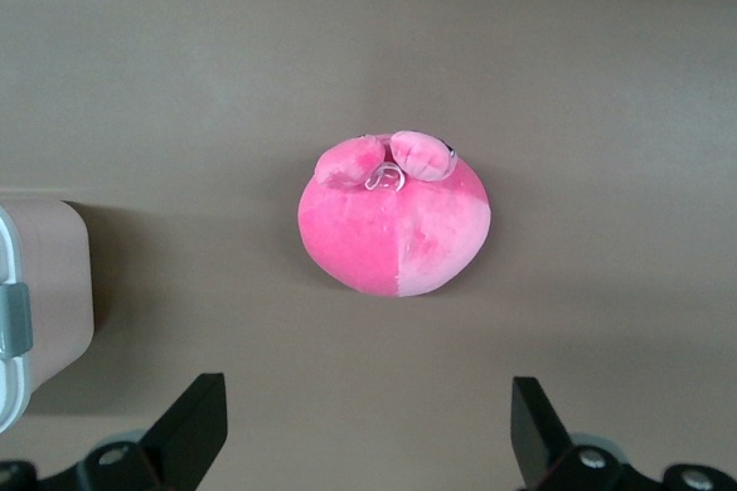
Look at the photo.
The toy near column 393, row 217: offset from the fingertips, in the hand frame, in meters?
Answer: 0.002 metres to the right; 0.026 metres up; 0.259 metres forward
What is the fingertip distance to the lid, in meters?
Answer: 0.423 metres
